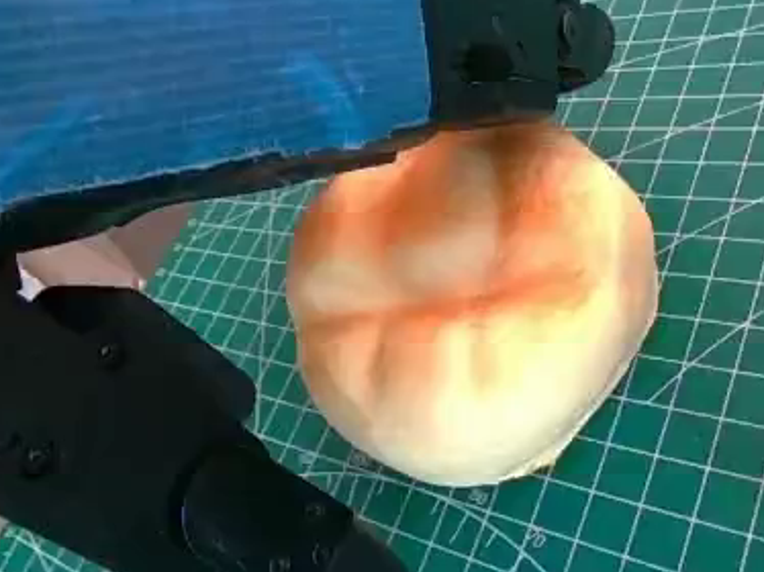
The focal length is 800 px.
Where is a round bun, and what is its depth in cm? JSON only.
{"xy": [472, 303], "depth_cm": 14.0}
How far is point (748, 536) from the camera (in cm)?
13.6
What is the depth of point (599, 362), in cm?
14.5
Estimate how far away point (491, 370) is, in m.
0.138
